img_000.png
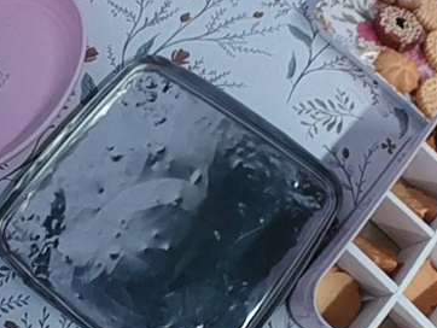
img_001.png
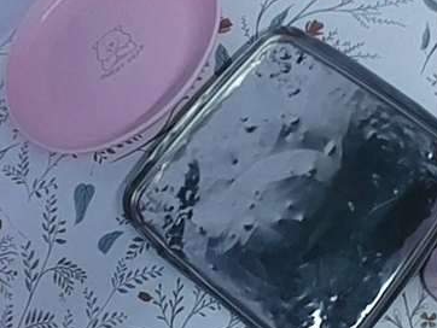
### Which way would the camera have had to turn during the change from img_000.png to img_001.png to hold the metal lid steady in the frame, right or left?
Right

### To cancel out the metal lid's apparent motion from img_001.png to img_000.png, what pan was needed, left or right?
Left

